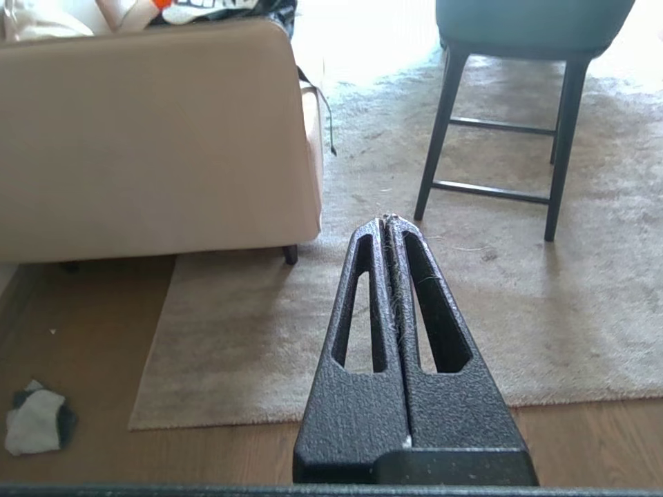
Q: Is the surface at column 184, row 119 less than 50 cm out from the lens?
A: no
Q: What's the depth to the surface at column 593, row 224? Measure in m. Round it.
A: Roughly 1.24 m.
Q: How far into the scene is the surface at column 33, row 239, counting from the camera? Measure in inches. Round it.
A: Estimated at 42 in.
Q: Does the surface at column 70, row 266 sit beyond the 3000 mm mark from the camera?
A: no
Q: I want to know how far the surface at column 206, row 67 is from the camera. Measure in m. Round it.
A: Its depth is about 0.77 m.
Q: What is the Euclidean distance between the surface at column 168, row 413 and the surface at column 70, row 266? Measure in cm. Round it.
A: Somewhere around 61 cm.
